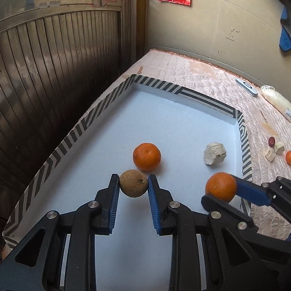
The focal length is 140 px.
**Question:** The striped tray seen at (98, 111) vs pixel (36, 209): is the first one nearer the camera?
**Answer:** nope

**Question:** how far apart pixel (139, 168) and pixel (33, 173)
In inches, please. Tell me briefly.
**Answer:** The estimated distance from pixel (33, 173) to pixel (139, 168) is 10.2 inches.

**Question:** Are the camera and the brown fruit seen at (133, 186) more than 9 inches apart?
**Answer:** nope

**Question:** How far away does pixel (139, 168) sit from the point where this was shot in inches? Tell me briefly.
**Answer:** Judging by eye, pixel (139, 168) is 6.4 inches from the camera.

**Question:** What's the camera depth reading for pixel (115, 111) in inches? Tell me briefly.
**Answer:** The range from the camera to pixel (115, 111) is 8.6 inches.

